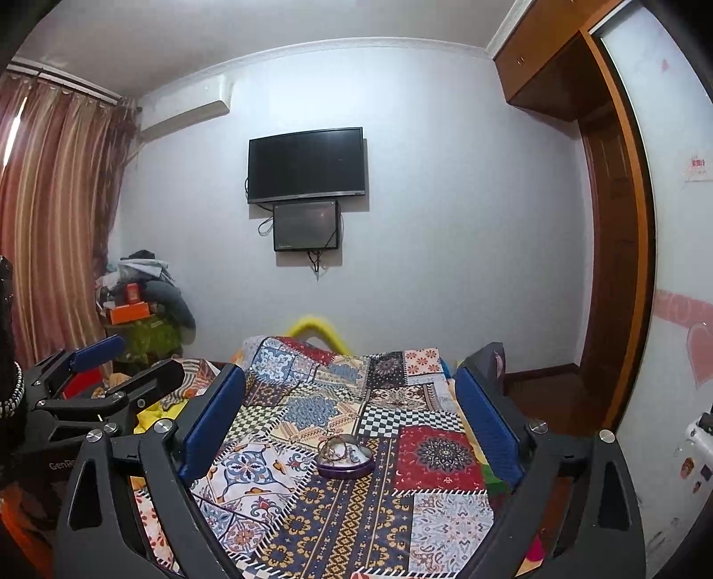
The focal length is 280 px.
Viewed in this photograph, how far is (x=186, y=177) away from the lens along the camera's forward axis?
1633 millimetres

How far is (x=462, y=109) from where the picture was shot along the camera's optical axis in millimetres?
1423

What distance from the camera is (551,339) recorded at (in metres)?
1.642

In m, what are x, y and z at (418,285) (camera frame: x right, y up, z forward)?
(0.434, 0.054, 1.650)

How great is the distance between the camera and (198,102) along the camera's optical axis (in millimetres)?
1398

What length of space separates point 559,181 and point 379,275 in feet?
5.045

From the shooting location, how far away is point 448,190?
1536 mm

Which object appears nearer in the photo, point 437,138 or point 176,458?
point 176,458

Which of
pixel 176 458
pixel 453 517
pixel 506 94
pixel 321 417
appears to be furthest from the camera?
pixel 506 94

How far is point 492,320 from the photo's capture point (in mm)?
1651

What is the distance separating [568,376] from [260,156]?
276.3 cm

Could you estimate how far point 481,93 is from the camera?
1.379 meters

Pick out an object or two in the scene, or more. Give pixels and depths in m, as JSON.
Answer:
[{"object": "jewelry", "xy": [339, 451], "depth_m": 0.462}]

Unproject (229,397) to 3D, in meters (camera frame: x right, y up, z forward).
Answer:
(-0.053, -0.046, 0.109)

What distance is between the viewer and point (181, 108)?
1410mm

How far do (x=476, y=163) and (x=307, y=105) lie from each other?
116.9 centimetres

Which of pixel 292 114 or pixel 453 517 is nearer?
pixel 453 517

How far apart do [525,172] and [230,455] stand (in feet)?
6.910
